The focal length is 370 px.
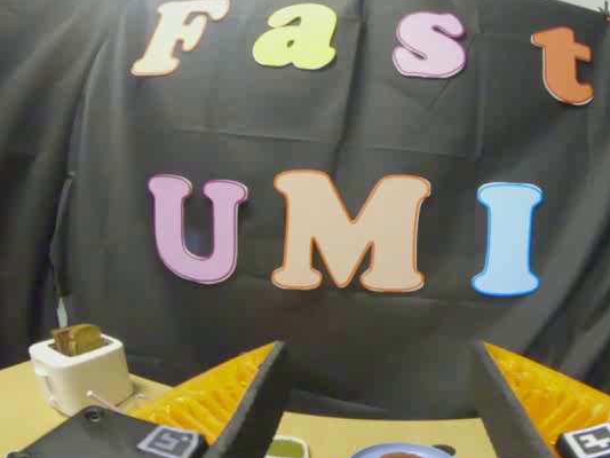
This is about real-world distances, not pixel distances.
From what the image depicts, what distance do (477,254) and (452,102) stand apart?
40.3 cm

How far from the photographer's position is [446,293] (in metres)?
0.772

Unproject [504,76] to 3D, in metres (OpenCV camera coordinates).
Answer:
(0.449, -0.412, 0.716)

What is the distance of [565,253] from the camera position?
0.689 metres

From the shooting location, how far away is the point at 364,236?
2.664 feet

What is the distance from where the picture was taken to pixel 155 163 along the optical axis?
95.1cm

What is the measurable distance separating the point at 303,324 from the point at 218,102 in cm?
65.7

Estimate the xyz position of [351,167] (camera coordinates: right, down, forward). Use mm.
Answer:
(102, -156, 820)

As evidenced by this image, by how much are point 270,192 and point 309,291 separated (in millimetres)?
272

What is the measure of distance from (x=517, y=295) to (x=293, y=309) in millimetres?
517

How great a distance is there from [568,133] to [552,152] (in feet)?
0.247

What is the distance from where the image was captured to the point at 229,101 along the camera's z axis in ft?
2.913

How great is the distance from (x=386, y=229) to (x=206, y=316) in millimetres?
523

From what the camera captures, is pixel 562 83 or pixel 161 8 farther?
pixel 161 8

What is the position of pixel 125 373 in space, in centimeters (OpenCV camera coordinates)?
(-43.6, 38.0, 73.8)

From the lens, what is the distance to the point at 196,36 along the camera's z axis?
3.008 feet

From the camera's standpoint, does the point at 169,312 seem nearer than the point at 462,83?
No

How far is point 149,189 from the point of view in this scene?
95.7cm

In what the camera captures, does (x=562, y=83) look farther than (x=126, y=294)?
No

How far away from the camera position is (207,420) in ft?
0.294

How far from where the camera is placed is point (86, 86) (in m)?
1.004
